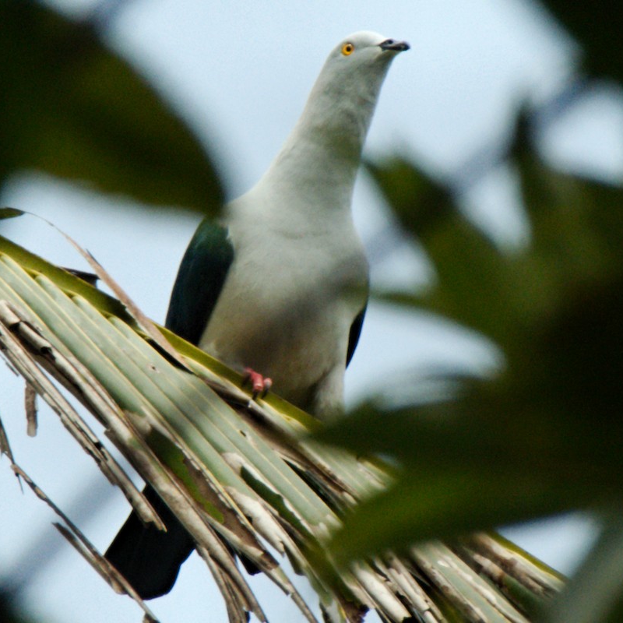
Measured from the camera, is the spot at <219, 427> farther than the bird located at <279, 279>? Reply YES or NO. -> NO
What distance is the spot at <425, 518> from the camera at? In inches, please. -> 18.9 inches.
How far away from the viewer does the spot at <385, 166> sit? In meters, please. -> Somewhere near 0.503 meters.
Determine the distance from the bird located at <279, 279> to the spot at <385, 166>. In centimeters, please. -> Estimated: 52.9 centimeters.
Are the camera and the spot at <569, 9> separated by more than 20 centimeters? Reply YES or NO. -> YES
